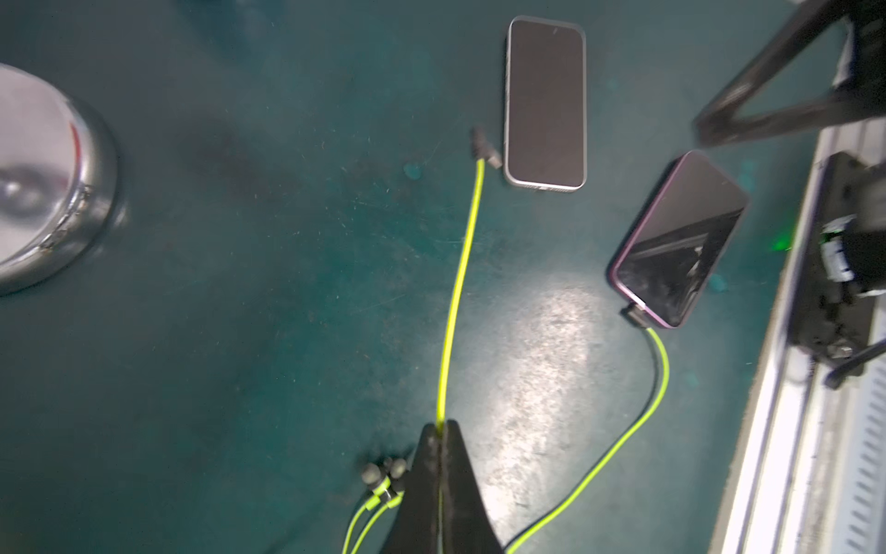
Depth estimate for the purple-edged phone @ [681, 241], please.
27.3 cm

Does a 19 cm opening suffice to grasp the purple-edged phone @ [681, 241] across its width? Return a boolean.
true

